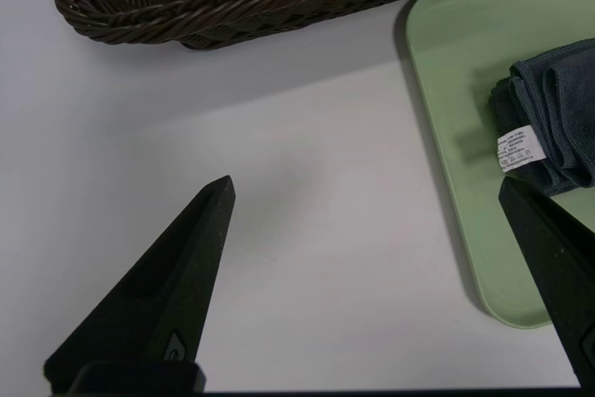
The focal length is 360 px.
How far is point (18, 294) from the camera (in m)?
0.287
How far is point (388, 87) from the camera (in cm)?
28.8
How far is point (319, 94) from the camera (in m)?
0.289
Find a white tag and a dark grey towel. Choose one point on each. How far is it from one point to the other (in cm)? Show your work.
White tag: at (520, 151), depth ≈ 24.5 cm
Dark grey towel: at (570, 92), depth ≈ 23.7 cm
Gap in the image plane ≈ 4.8 cm
Depth gap = 24.5 - 23.7 = 0.8 cm
Total distance = √(gap in the image plane² + depth gap²) = √(4.8² + 0.8²) = 4.9 cm
